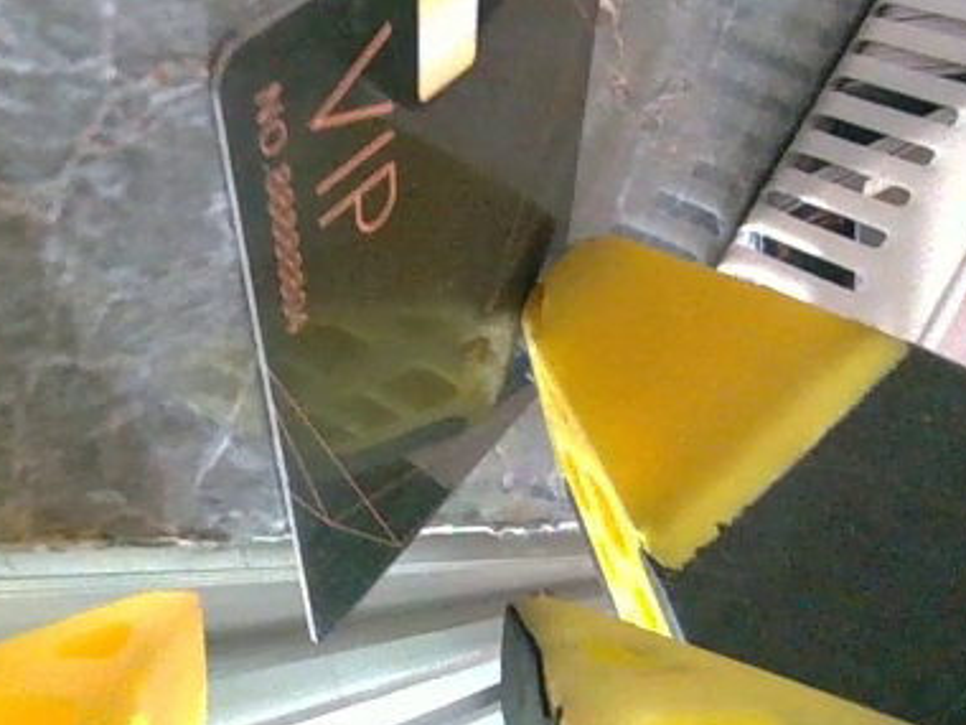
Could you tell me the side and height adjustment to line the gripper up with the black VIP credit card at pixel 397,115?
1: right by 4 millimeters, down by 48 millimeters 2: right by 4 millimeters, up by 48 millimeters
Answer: 2
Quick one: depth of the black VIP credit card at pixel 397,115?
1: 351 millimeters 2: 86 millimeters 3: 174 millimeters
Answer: 2
